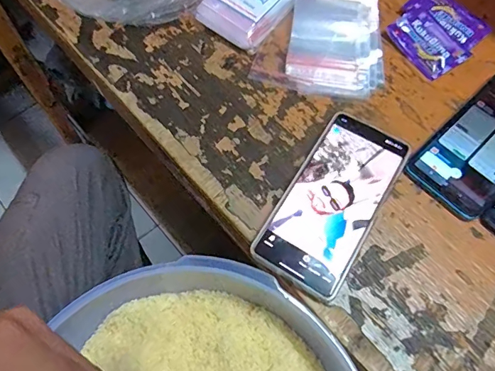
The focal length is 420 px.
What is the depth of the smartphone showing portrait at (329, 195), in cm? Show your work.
Opposite edges: (371, 125), (290, 280)
True size ≈ 15.6 cm
Apparent size = √((371 − 290)² + (280 − 125)²) = 175 px
Depth = focal length × true size / apparent size = 420 × 15.6 / 175 = 37.4 cm
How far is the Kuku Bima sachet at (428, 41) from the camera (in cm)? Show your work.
Opposite edges: (399, 17), (451, 69)
True size ≈ 8.0 cm
Apparent size = √((451 − 399)² + (69 − 17)²) = 74 px
Depth = focal length × true size / apparent size = 420 × 8.0 / 74 = 45.4 cm
